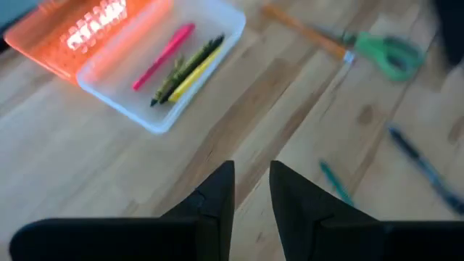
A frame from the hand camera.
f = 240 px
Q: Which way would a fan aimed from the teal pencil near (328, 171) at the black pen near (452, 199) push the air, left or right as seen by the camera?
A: right
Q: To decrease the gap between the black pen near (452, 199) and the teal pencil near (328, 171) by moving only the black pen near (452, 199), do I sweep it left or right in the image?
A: left
